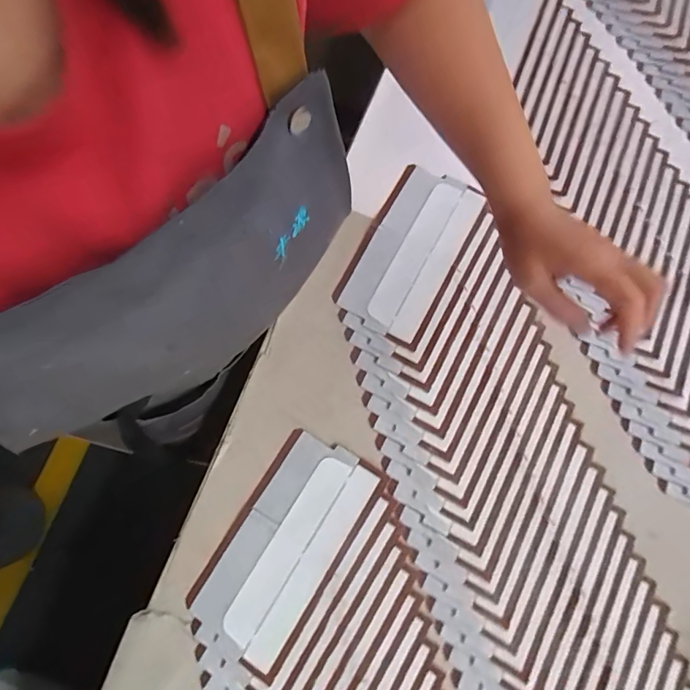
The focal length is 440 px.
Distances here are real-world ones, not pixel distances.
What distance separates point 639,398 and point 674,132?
412mm

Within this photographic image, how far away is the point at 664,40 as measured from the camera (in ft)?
2.235

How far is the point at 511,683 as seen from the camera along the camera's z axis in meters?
0.469

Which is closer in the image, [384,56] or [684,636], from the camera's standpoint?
[384,56]

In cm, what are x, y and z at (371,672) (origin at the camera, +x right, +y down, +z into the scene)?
(2.9, 35.2, 47.4)

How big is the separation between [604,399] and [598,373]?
0.033 m

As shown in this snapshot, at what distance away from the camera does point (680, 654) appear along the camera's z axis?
478 mm

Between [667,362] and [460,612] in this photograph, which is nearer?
[460,612]

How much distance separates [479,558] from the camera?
499 mm

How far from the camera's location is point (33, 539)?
4.065 ft

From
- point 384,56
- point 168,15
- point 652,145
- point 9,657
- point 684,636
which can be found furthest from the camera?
point 9,657

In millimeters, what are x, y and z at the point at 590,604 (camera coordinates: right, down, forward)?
(273, 289, 489)

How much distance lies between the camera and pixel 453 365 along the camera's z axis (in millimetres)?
548

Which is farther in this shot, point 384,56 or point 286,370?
point 286,370

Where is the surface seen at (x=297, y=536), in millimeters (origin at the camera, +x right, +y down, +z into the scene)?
(-53, 216, 498)

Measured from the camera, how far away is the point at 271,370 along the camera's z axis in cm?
54.3

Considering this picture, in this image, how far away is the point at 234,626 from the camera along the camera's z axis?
0.480 meters

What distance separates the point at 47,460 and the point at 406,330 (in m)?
1.252

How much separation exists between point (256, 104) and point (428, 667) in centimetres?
55.1

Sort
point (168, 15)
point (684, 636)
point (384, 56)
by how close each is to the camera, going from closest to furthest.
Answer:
point (168, 15), point (384, 56), point (684, 636)

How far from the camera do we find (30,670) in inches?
43.26

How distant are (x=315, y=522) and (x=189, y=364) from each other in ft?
0.992

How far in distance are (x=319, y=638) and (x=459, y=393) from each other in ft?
1.031
